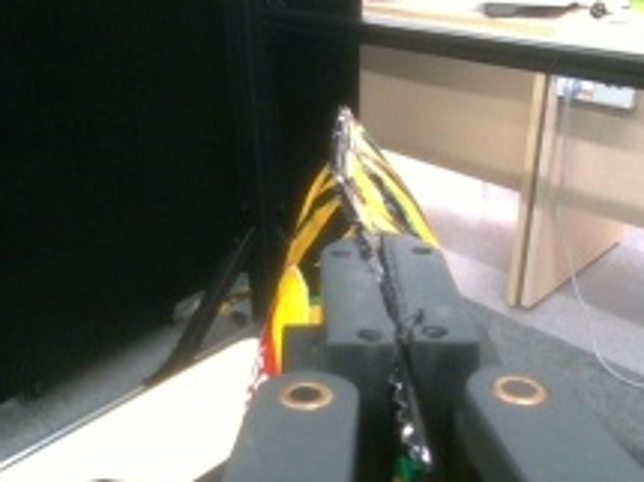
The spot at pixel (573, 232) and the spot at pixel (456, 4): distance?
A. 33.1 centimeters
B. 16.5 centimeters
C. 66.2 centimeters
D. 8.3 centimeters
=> C. 66.2 centimeters
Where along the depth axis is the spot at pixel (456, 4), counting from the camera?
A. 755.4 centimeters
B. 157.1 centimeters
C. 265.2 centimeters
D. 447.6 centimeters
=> B. 157.1 centimeters
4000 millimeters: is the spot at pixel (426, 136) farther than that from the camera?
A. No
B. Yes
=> A. No
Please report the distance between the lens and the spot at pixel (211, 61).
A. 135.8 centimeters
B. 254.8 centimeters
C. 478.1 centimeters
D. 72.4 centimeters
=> A. 135.8 centimeters
